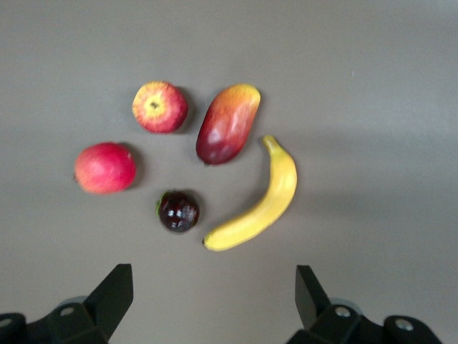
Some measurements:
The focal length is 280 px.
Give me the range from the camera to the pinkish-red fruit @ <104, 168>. Its depth is about 37.2 cm.
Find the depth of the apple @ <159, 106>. Maybe 35.3 cm.
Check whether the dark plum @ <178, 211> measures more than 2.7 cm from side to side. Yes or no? Yes.
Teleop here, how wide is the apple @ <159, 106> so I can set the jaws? Probably around 6.9 cm.
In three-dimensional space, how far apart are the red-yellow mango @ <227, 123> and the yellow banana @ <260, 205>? Roughly 12.5 cm in a straight line.
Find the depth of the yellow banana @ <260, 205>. The camera is 39.7 cm from the yellow banana @ <260, 205>.
